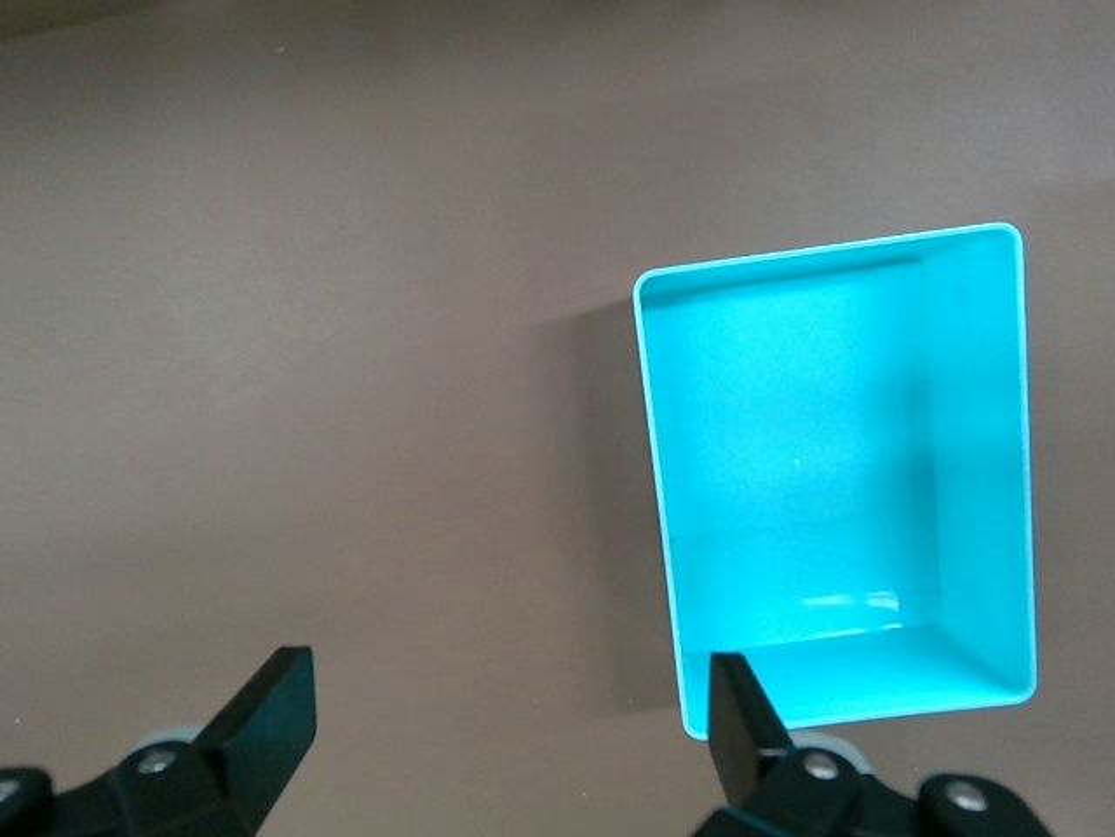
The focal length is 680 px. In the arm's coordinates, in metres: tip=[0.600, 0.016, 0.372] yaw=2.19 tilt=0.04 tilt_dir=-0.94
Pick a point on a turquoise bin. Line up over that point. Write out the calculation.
Turquoise bin: at (833, 387)
Going straight down, the gripper lands at: (561, 440)
Gap right in the image ≈ 0.215 m
Gap up in the image ≈ 0.041 m
Image right, in the arm's axes = (cos(yaw), sin(yaw)) = (cos(2.19), sin(2.19)) = (-0.580, 0.814)
Image up, in the arm's axes = (-sin(yaw), cos(yaw)) = (-0.814, -0.580)
Move = gap right × image right + gap up × image up = 0.215 × (-0.580, 0.814) + 0.041 × (-0.814, -0.580) = (-0.158, 0.151) m
New position = tip + move = (0.600, 0.016) + (-0.158, 0.151) = (0.442, 0.167) m
Length of the move = √((-0.158)² + 0.151²) = 0.219 m
Lined up before moving (within 0.02 m)? 0.219 ≥ 0.02, so no
